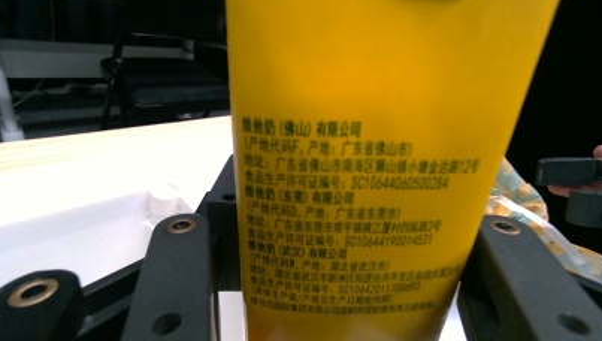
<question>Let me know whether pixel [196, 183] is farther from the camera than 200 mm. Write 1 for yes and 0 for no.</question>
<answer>1</answer>
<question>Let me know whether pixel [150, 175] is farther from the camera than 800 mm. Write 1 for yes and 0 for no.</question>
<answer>0</answer>
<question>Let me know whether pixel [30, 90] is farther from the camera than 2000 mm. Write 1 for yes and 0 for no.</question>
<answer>0</answer>
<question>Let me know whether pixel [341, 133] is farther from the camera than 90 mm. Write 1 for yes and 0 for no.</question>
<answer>0</answer>
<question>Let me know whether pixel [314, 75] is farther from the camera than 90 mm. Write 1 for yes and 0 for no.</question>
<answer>0</answer>
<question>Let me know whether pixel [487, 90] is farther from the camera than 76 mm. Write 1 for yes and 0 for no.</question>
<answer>0</answer>
